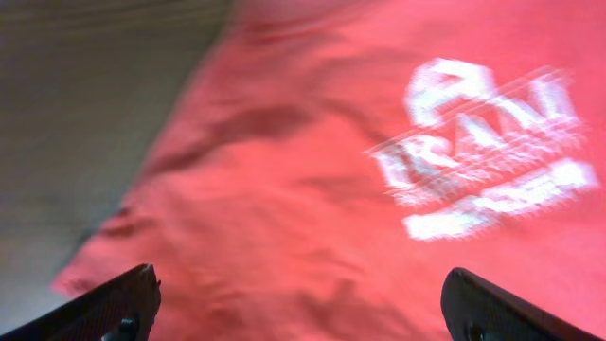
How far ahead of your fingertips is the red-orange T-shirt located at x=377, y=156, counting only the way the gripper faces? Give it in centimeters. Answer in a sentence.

Ignoring sideways offset, the red-orange T-shirt located at x=377, y=156 is ahead of the fingertips along the gripper's axis by 10.8 cm.

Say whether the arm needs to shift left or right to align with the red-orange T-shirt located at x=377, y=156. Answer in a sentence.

Relative to the gripper, the red-orange T-shirt located at x=377, y=156 is on the right.

